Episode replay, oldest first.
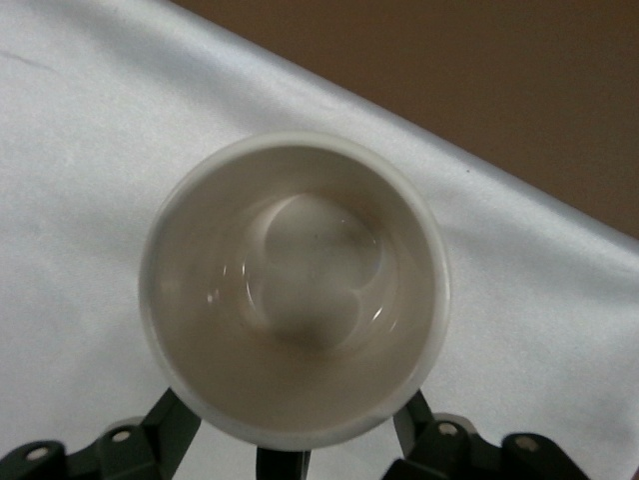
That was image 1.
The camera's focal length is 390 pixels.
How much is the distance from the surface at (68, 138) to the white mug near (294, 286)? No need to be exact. The estimated distance from the white mug near (294, 286) to the surface at (68, 138) is 148 mm.
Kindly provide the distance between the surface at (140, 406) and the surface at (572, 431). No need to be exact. The distance of the surface at (140, 406) from the surface at (572, 431) is about 212 mm.
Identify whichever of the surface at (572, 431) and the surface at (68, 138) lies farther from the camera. Of the surface at (572, 431) and the surface at (68, 138), the camera is farther from the surface at (68, 138).
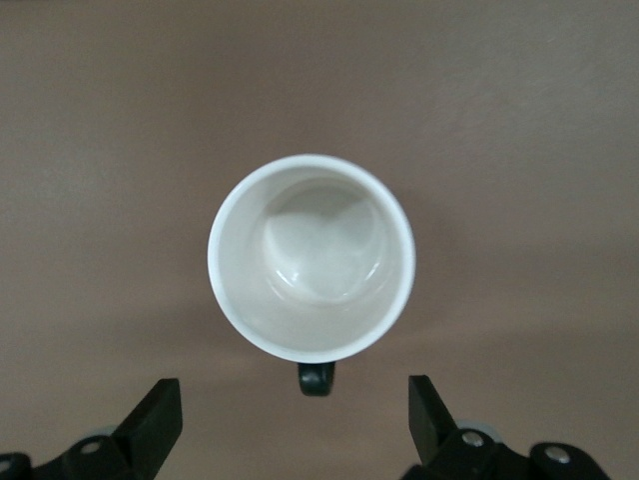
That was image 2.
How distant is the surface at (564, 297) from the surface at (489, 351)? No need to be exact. Measured in 3D, the distance from the surface at (489, 351) to the surface at (564, 297) is 55 mm.
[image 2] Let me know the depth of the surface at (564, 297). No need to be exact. The surface at (564, 297) appears at a camera distance of 233 mm.
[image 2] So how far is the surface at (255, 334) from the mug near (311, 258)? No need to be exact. Measured in 3D, the distance from the surface at (255, 334) to the mug near (311, 258) is 69 mm.
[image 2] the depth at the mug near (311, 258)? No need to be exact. From where the picture was taken, the mug near (311, 258) is about 236 mm away.
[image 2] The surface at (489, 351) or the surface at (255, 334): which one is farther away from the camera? From the camera's viewpoint, the farther of the surface at (489, 351) and the surface at (255, 334) is the surface at (489, 351).
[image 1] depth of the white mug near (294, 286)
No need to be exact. The distance from the camera to the white mug near (294, 286) is 194 mm.
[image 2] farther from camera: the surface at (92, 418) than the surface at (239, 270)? Yep.
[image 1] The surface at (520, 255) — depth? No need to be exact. The surface at (520, 255) appears at a camera distance of 187 mm.
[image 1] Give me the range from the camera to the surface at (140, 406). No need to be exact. The camera sees the surface at (140, 406) at a depth of 196 mm.
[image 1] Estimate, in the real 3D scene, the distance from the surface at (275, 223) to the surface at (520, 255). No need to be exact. The surface at (520, 255) lies at a distance from the surface at (275, 223) of about 121 mm.
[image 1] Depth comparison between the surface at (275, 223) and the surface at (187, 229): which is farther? Between the surface at (275, 223) and the surface at (187, 229), the more distant from the lens is the surface at (275, 223).
